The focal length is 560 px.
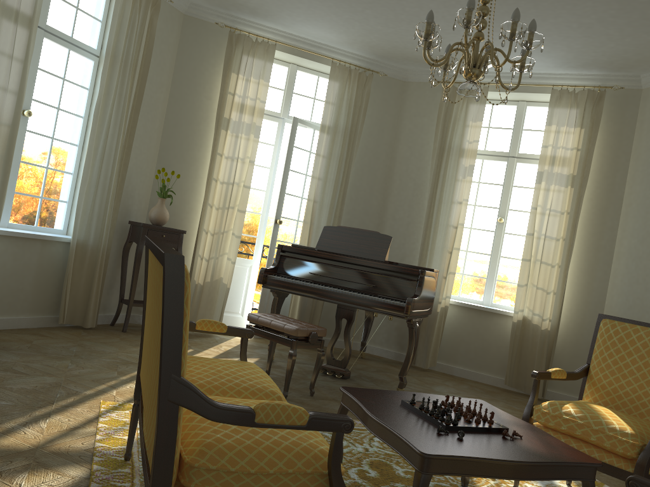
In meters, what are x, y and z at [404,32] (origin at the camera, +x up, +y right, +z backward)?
(2.24, 0.84, -5.97)

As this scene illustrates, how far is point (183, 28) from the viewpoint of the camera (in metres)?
6.28

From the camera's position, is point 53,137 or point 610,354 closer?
point 610,354

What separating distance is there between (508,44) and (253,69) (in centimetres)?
277

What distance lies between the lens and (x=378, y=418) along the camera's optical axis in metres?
2.43

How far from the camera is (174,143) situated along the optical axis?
630 centimetres

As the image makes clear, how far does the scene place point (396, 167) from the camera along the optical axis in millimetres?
7154

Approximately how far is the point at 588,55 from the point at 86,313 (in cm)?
563

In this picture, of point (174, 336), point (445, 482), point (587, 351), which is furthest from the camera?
point (587, 351)

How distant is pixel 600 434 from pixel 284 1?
191 inches

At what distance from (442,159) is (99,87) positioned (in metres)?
3.83

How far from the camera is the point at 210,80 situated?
6402 mm

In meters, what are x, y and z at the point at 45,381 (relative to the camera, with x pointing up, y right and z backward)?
(-0.91, -1.83, -3.69)

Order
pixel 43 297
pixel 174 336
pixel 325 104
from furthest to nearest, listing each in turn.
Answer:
1. pixel 325 104
2. pixel 43 297
3. pixel 174 336

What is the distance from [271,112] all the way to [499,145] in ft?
9.33

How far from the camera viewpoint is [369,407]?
2.59 metres

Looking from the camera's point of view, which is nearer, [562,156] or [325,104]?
[562,156]

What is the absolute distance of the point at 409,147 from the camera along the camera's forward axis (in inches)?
280

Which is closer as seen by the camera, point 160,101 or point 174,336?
point 174,336

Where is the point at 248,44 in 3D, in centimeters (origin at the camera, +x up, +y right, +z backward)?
(225, -86, -634)

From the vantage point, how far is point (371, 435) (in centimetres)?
377

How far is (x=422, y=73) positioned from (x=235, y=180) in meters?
2.72

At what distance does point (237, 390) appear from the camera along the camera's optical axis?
226 cm
